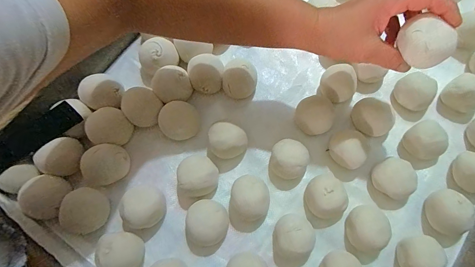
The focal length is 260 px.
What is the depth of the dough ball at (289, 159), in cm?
36.7
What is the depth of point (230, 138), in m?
0.349
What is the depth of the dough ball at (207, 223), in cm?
34.5
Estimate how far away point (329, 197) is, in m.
0.331
